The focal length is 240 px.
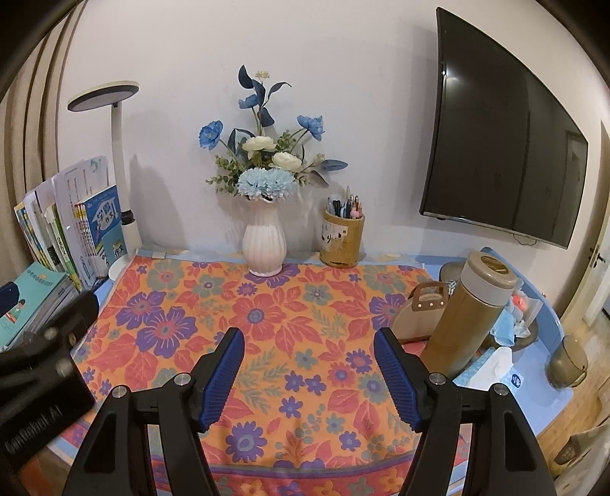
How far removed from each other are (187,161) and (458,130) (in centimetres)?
62.0

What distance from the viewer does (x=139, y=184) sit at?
1.524 feet

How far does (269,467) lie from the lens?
0.188m

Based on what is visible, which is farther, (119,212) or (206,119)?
(119,212)

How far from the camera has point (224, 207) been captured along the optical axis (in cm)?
53.3

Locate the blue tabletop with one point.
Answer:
(534,366)

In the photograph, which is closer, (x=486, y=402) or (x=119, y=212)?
(x=486, y=402)

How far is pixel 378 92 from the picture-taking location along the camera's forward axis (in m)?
0.403

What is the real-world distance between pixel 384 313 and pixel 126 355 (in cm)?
46.4

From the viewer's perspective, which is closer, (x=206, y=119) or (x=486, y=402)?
(x=486, y=402)

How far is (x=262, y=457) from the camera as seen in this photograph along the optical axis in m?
0.199

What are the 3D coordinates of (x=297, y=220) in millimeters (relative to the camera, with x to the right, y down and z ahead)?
(-22, -122, 568)

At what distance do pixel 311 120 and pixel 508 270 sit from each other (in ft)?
1.330

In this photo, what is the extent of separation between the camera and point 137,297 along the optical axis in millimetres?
397

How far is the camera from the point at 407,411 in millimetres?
65

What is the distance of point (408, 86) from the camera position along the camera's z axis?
1.278ft

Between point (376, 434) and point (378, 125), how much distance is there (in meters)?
0.582

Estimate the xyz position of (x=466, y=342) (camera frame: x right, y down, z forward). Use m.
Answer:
(0.190, 0.085, 0.224)
